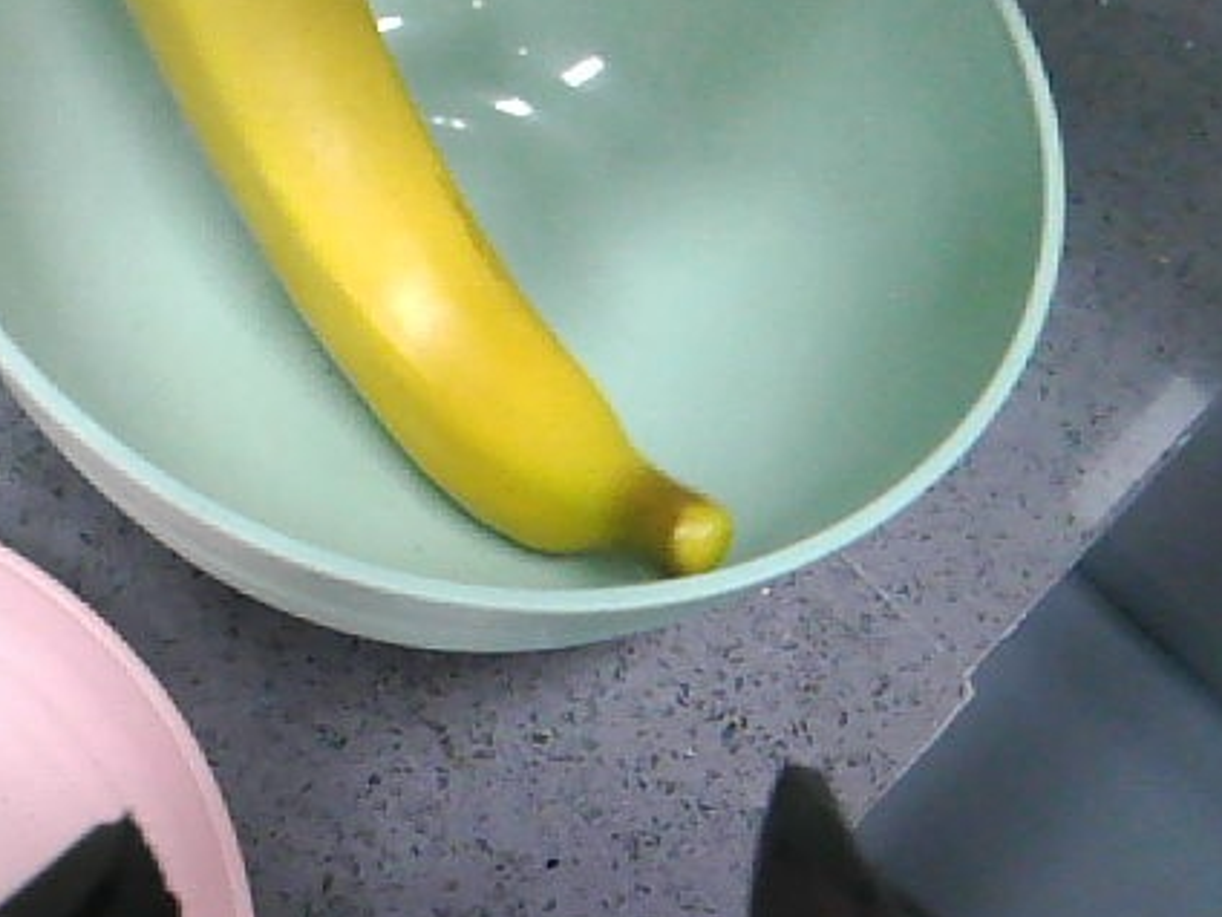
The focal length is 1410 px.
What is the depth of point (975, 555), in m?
0.324
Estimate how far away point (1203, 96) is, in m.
0.394
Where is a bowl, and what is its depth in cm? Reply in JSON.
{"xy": [773, 203], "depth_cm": 29.3}
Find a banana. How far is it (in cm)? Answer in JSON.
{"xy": [286, 85], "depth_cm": 25.0}
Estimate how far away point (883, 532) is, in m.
0.322
